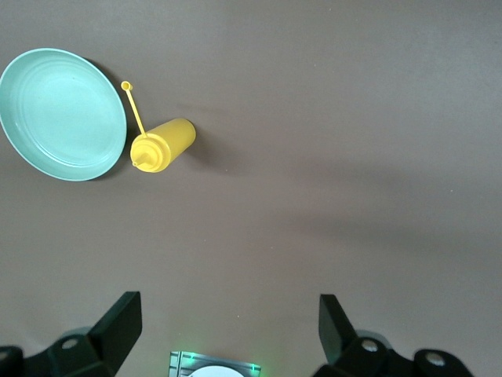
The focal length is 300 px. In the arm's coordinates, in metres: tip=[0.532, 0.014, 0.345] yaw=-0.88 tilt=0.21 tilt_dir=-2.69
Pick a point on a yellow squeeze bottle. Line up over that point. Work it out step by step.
Yellow squeeze bottle: at (155, 148)
Going straight down, the gripper lands at: (255, 160)
Gap right in the image ≈ -0.106 m
Gap up in the image ≈ 0.046 m
Image right, in the arm's axes = (cos(yaw), sin(yaw)) = (cos(-0.88), sin(-0.88)) = (0.637, -0.771)
Image up, in the arm's axes = (-sin(yaw), cos(yaw)) = (0.771, 0.637)
Move = gap right · image right + gap up · image up = -0.106 · (0.637, -0.771) + 0.046 · (0.771, 0.637) = (-0.032, 0.111) m
New position = tip + move = (0.532, 0.014) + (-0.032, 0.111) = (0.500, 0.125) m
Length of the move = √((-0.032)² + 0.111²) = 0.116 m
Lined up to begin with (within 0.02 m)? 0.116 ≥ 0.02, so no
